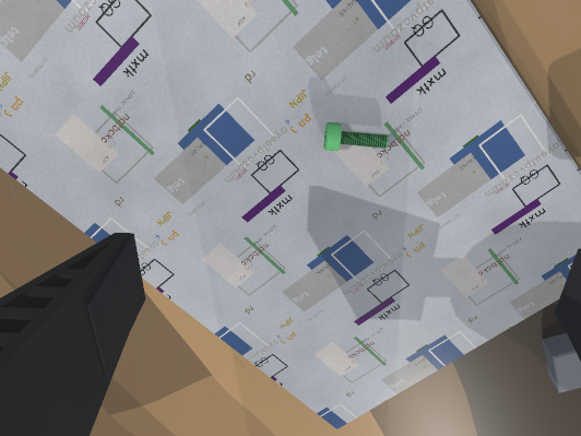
Tell me the distance between the camera and the point at (181, 34). (in centimetres)

15.8 cm

Which has the lower depth value, the point at (522, 256) or the bolt at pixel (351, 138)?

the bolt at pixel (351, 138)

Find the depth of the book at pixel (247, 169). (in centimetres)

17.9 cm

What's the distance to the point at (267, 352) from the camera position in centimetres?

22.1 cm

From the camera, how far is the point at (250, 22) in centimetres?

15.6 cm

